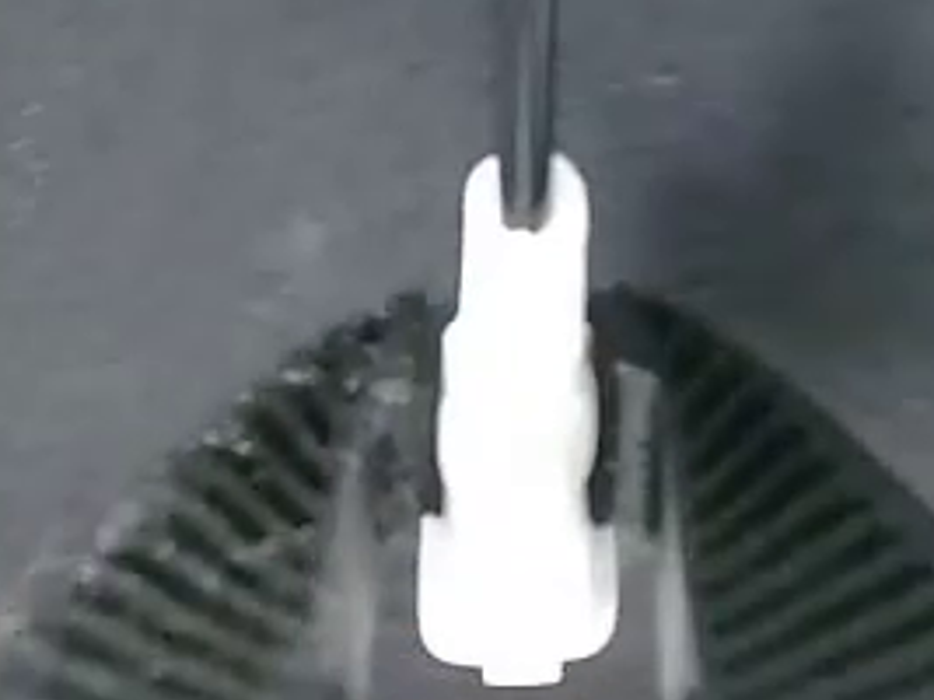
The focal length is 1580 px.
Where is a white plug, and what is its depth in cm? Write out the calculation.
Position in the image: (519, 565)
Edges: (517, 229), (517, 684)
Size in pixels = 684 − 229 = 455 px
Physical size ≈ 3.8 cm
Distance = focal length × physical size / size in pixels = 1580 × 3.8 / 455 = 13.2 cm
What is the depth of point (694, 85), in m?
0.14
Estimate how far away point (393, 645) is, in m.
0.19
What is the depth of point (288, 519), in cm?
10.2
